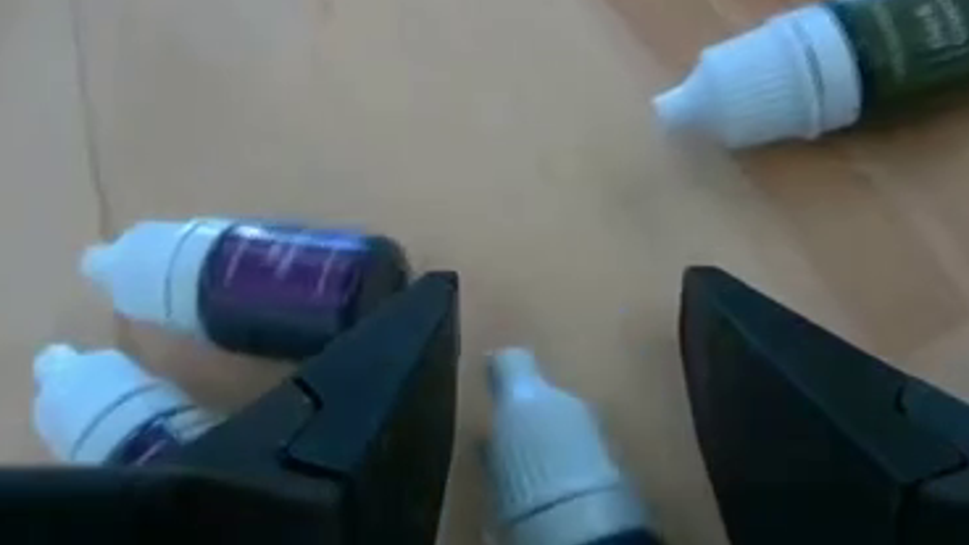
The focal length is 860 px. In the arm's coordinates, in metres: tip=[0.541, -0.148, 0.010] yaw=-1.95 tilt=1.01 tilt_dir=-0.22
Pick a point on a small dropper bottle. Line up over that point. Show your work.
Small dropper bottle: at (546, 498)
Where the gripper would land: (584, 332)
Offset right in the image ≈ -0.005 m
Offset up in the image ≈ -0.023 m
Image right, in the arm's axes = (cos(yaw), sin(yaw)) = (cos(-1.95), sin(-1.95)) = (-0.370, -0.929)
Image up, in the arm's axes = (-sin(yaw), cos(yaw)) = (0.929, -0.370)
Move = offset right × image right + offset up × image up = -0.005 × (-0.370, -0.929) + (-0.023) × (0.929, -0.370) = (-0.020, 0.013) m
Target = tip + move = (0.541, -0.148) + (-0.020, 0.013) = (0.521, -0.135) m
Distance to move = √((-0.020)² + 0.013²) = 0.024 m
Lined up before moving (within 0.02 m)? 0.024 ≥ 0.02, so no
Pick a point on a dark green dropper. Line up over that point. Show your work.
Dark green dropper: at (867, 53)
Where the gripper would land: (584, 332)
Offset right in the image ≈ 0.041 m
Offset up in the image ≈ 0.026 m
Image right, in the arm's axes = (cos(yaw), sin(yaw)) = (cos(-1.95), sin(-1.95)) = (-0.370, -0.929)
Image up, in the arm's axes = (-sin(yaw), cos(yaw)) = (0.929, -0.370)
Move = offset right × image right + offset up × image up = 0.041 × (-0.370, -0.929) + 0.026 × (0.929, -0.370) = (0.009, -0.048) m
Target = tip + move = (0.541, -0.148) + (0.009, -0.048) = (0.550, -0.196) m
Distance to move = √(0.009² + (-0.048)²) = 0.049 m
Lined up before moving (within 0.02 m)? 0.049 ≥ 0.02, so no
